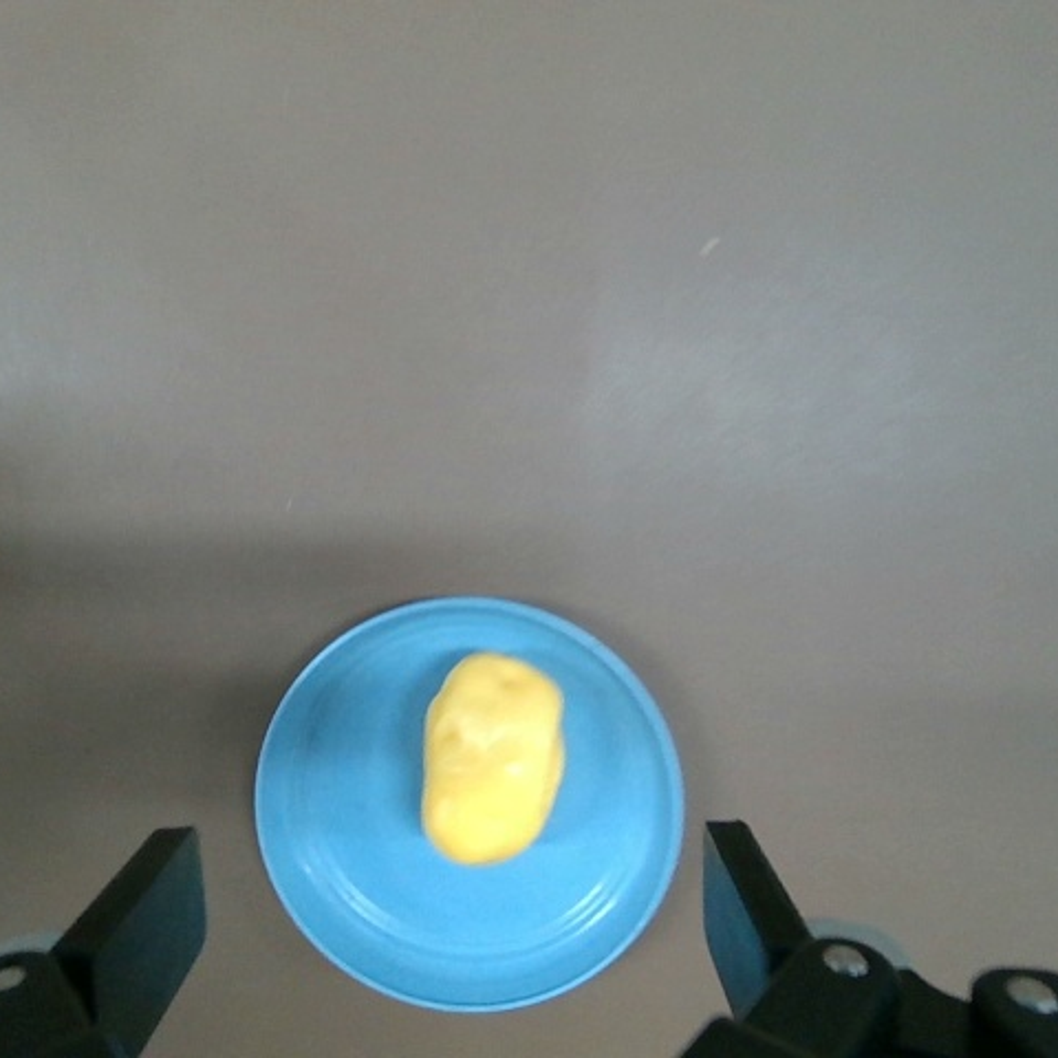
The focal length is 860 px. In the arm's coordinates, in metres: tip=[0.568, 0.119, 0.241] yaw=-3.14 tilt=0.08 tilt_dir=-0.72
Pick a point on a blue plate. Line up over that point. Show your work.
Blue plate: at (444, 935)
Spot straight below the gripper: (513, 633)
Offset right in the picture ≈ -0.035 m
Offset up in the picture ≈ -0.148 m
Picture right, in the arm's axes = (cos(yaw), sin(yaw)) = (cos(-3.14), sin(-3.14)) = (-1.000, -0.002)
Picture up, in the arm's axes = (-sin(yaw), cos(yaw)) = (0.002, -1.000)
Move = offset right × picture right + offset up × picture up = -0.035 × (-1.000, -0.002) + (-0.148) × (0.002, -1.000) = (0.035, 0.148) m
Target = tip + move = (0.568, 0.119) + (0.035, 0.148) = (0.603, 0.267) m
Distance to move = √(0.035² + 0.148²) = 0.152 m
Already lined up (within 0.02 m)? 0.152 ≥ 0.02, so no
